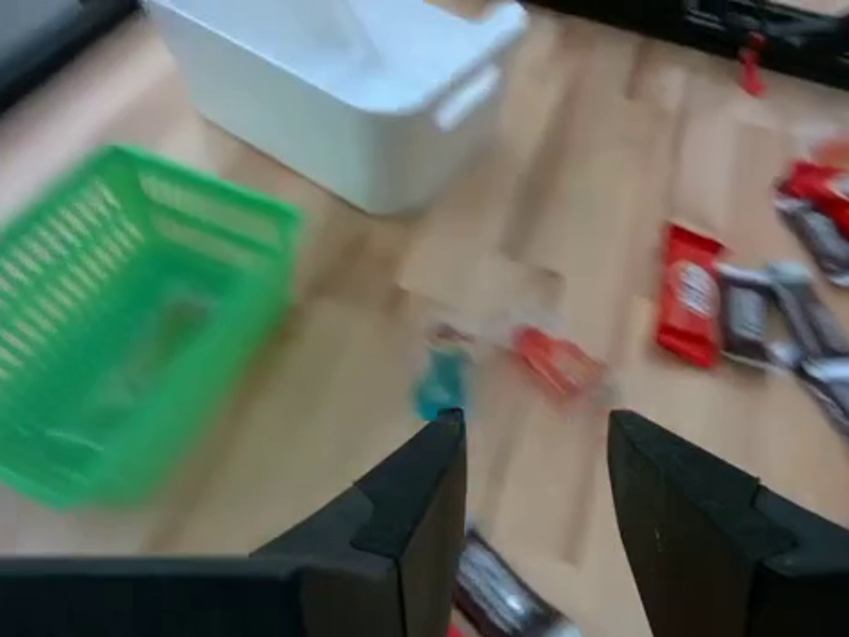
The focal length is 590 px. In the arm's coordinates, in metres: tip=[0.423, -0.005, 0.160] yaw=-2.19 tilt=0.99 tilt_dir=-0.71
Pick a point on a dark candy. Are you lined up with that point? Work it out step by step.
Dark candy: at (508, 608)
Spot straight below the gripper: (462, 607)
Error right in the image ≈ 0.019 m
Error up in the image ≈ 0.000 m
Image right, in the arm's axes = (cos(yaw), sin(yaw)) = (cos(-2.19), sin(-2.19)) = (-0.580, -0.814)
Image up, in the arm's axes = (-sin(yaw), cos(yaw)) = (0.814, -0.580)
Move = error right × image right + error up × image up = 0.019 × (-0.580, -0.814) + 0.000 × (0.814, -0.580) = (-0.011, -0.015) m
New position = tip + move = (0.423, -0.005) + (-0.011, -0.015) = (0.412, -0.020) m
Distance to move = √((-0.011)² + (-0.015)²) = 0.019 m
Lined up (within 0.02 m)? 0.019 < 0.02, so yes
